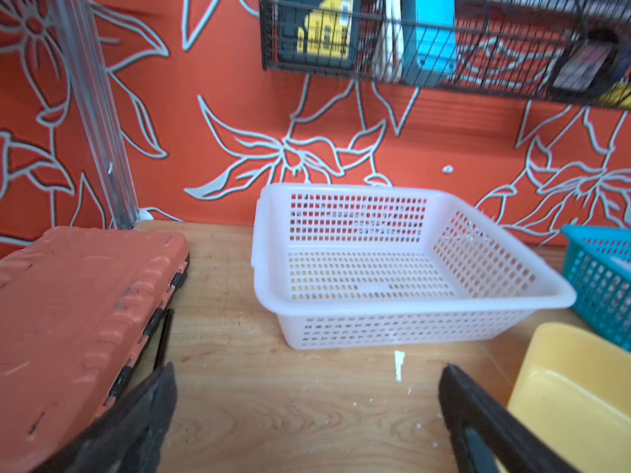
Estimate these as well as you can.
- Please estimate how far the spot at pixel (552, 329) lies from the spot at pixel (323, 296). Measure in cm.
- 26.8 centimetres
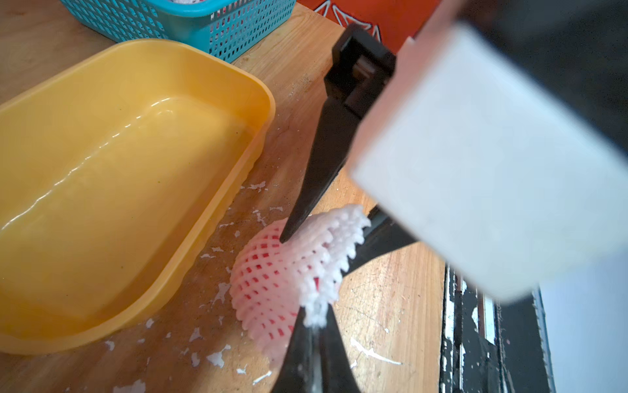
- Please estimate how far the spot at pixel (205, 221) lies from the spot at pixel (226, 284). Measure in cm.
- 7.2 centimetres
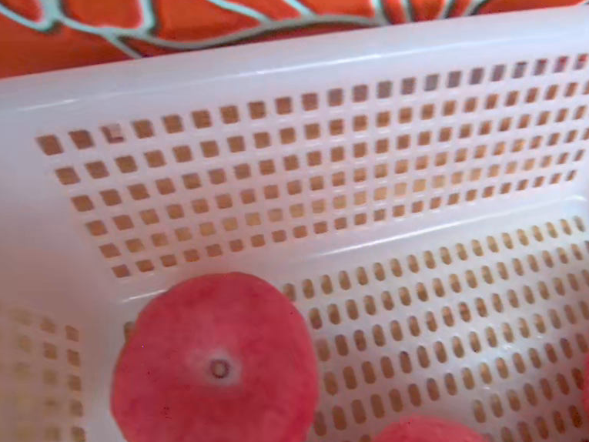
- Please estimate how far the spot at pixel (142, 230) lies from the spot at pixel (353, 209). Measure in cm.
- 9.6 centimetres
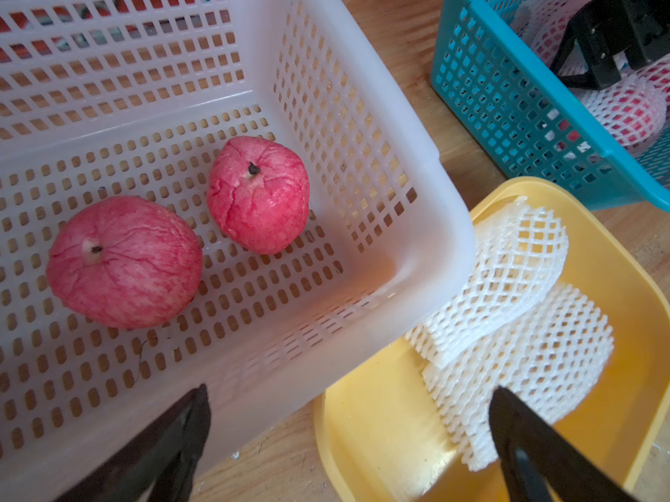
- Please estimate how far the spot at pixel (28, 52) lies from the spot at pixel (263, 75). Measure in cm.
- 14.9 centimetres
